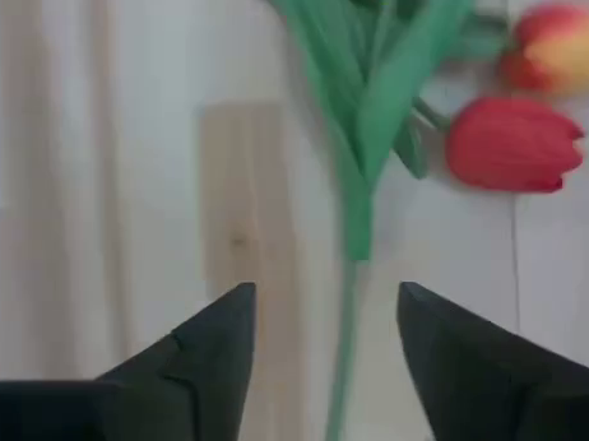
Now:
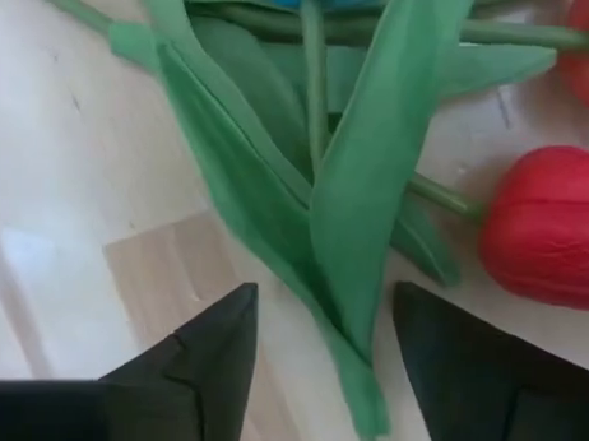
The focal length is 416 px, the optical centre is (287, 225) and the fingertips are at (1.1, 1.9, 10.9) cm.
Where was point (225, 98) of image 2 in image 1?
[327, 20]
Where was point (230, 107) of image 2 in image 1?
[328, 28]
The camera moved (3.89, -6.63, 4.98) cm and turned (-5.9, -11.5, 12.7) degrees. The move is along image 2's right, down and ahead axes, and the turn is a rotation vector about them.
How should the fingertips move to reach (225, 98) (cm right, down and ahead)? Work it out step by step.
In image 1: (327, 20)
Lens distortion: small
With the camera's turn undone = (327, 20) rotated by (5.9, 11.5, -12.7) degrees = (362, -57)
Disparity in y = -57 - 98 = -155 px
Pixels from centre = -57 - 225 = -282 px
Depth = (focal length × move down - pixels from centre × move ahead) / disparity = (416 × (-6.63) - (-282) × 4.98) / (-155) = (-2758.08 - (-1404.36)) / (-155) = -1353.72 / (-155) = 8.7 cm
Right of the camera = (x - centre x) × depth / focal length = (225 - 287) × 8.7 / 416 = -1.3 cm
Down from the camera = (y - centre y) × depth / focal length = (98 - 225) × 8.7 / 416 = -2.7 cm
Offset = (right, down, depth) - fingertips = (-1.3, -2.7, 8.7) - (1.1, 1.9, 10.9) = (-2.4, -4.6, -2.2) cm
Is that point where the fingertips would close? no
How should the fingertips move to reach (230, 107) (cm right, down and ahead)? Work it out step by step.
In image 1: (328, 28)
Lens distortion: small
With the camera's turn undone = (328, 28) rotated by (5.9, 11.5, -12.7) degrees = (365, -49)
Disparity in y = -49 - 107 = -156 px
Pixels from centre = -49 - 225 = -274 px
Depth = (focal length × move down - pixels from centre × move ahead) / disparity = (416 × (-6.63) - (-274) × 4.98) / (-156) = (-2758.08 - (-1364.52)) / (-156) = -1393.56 / (-156) = 8.9 cm
Right of the camera = (x - centre x) × depth / focal length = (230 - 287) × 8.9 / 416 = -1.2 cm
Down from the camera = (y - centre y) × depth / focal length = (107 - 225) × 8.9 / 416 = -2.5 cm
Offset = (right, down, depth) - fingertips = (-1.2, -2.5, 8.9) - (1.1, 1.9, 10.9) = (-2.3, -4.4, -2.0) cm
Is that point where the fingertips would close? no
